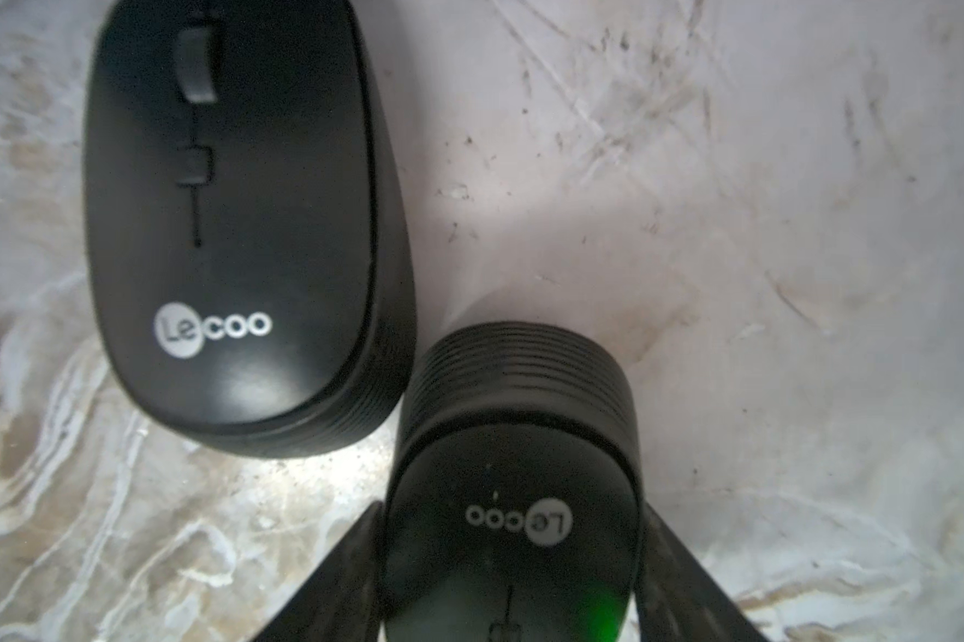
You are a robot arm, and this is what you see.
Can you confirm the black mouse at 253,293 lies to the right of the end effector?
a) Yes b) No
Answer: b
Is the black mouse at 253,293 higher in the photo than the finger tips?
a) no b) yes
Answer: b
